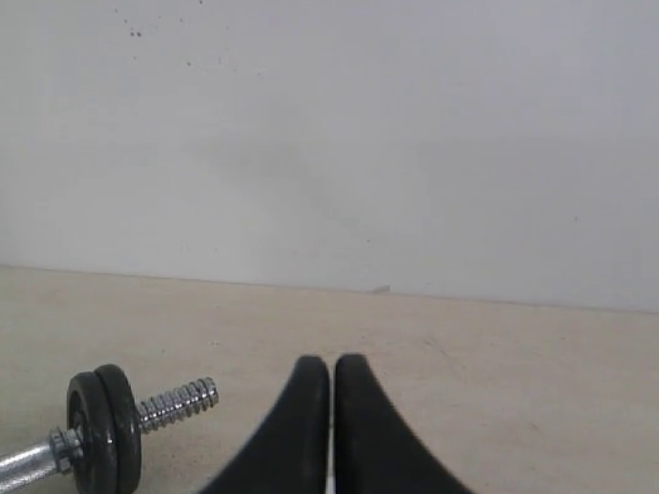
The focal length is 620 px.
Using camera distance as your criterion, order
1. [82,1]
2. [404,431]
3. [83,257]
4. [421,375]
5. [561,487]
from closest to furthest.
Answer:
[404,431] → [561,487] → [421,375] → [82,1] → [83,257]

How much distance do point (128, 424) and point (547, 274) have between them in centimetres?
47.2

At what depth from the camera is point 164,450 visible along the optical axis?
0.499 meters

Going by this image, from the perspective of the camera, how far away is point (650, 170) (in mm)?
612

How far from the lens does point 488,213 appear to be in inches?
26.77

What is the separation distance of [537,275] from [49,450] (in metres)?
0.506

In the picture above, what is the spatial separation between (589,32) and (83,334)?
61.9 cm

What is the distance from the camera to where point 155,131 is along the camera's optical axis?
779 millimetres

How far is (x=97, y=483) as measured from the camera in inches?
15.79

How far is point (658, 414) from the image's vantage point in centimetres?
49.6

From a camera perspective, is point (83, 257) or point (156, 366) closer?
point (156, 366)

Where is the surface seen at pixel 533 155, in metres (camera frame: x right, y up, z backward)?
(0.213, 0.096, -0.643)

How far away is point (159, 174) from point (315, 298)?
25.9cm

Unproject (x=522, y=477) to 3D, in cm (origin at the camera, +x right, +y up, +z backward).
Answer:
(13.6, -16.1, -44.1)

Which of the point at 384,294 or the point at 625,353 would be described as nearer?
the point at 625,353

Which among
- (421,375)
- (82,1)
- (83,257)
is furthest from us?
(83,257)

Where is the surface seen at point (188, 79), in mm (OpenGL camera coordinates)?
(-168, 199, -737)

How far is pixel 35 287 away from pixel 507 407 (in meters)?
0.660

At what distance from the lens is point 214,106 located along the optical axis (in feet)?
2.427

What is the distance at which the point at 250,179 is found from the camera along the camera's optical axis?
2.496ft

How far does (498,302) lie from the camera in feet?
2.326

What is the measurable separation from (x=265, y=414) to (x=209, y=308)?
0.247m

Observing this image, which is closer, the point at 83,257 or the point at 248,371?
the point at 248,371
